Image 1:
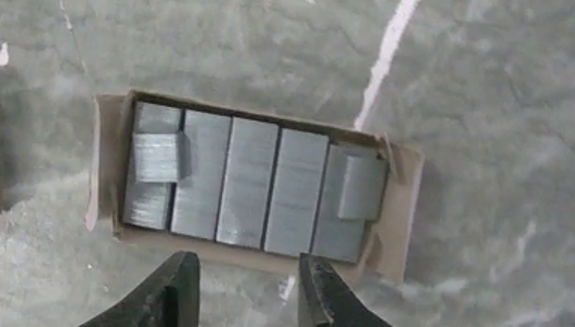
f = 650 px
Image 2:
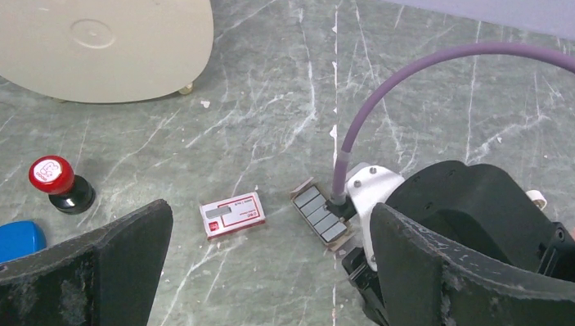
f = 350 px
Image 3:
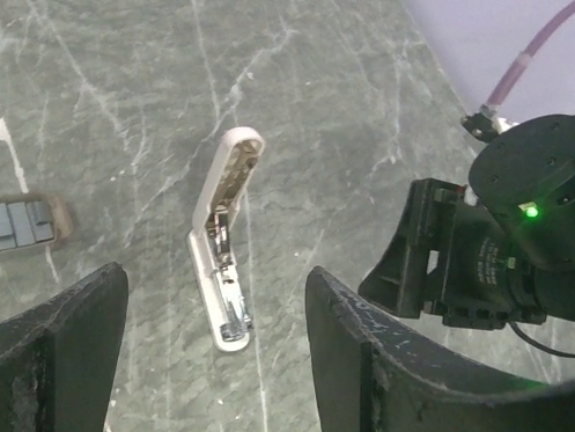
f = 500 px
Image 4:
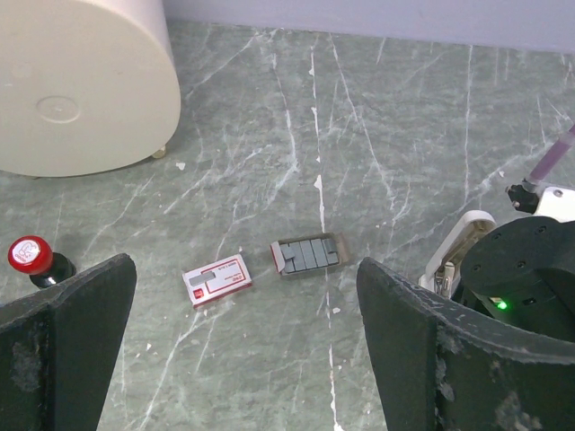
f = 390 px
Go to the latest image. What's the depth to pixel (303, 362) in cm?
About 41.0 cm

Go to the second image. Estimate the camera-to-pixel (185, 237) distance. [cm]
About 39.5 cm

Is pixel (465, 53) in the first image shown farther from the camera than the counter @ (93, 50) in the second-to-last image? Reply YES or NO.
NO

